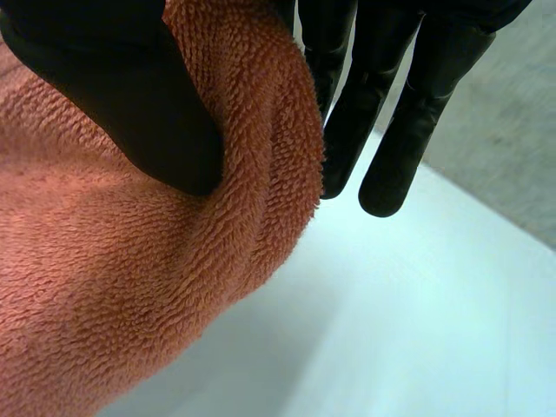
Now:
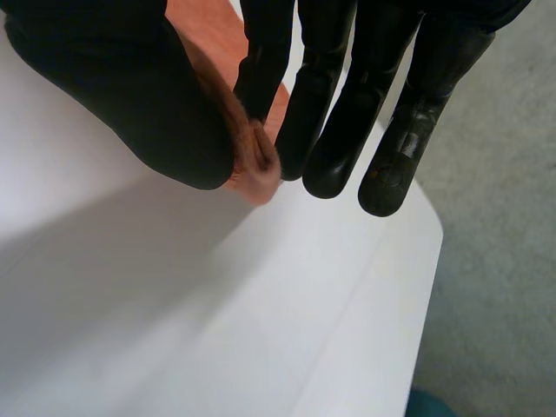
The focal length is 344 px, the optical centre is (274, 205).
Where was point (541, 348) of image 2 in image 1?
out of view
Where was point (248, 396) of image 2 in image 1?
out of view
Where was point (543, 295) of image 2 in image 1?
out of view
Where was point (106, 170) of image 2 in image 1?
[228, 369]
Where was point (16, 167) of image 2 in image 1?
[159, 401]
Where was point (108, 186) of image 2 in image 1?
[233, 385]
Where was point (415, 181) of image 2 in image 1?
[514, 224]
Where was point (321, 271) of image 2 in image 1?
[460, 388]
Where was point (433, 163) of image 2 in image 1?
[527, 202]
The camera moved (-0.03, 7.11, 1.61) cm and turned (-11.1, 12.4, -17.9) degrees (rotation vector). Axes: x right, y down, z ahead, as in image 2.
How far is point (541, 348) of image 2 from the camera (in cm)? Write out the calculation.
Match in image 1: out of view, so can't triangulate
Depth ≈ 71.7 cm
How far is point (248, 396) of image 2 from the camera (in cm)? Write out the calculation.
Match in image 1: out of view, so can't triangulate
Depth ≈ 24.6 cm
